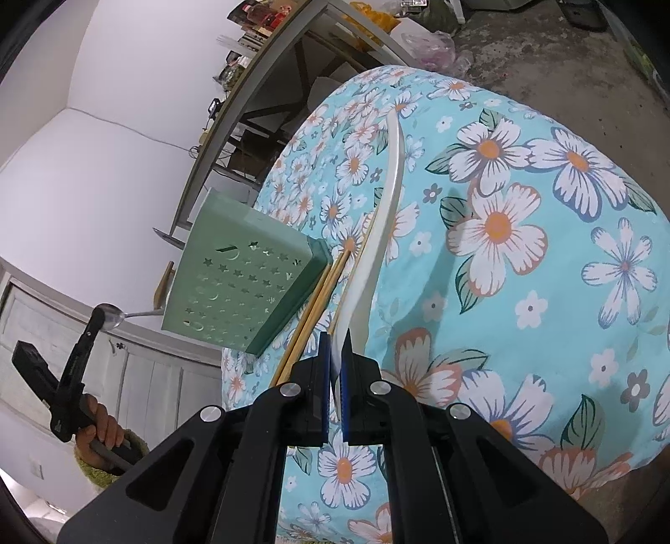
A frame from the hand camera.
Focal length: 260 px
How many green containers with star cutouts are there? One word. One
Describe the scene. A black gripper reaches over a table covered with a blue floral cloth, holding a long white utensil. A green container with cutouts and some wooden sticks are also on the table. A hand holding another black gripper device is at the lower left, with white walls and a shelf behind.
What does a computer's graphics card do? It processes and renders images for the display.
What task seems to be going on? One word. Tidying
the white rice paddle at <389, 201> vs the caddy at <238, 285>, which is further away caddy
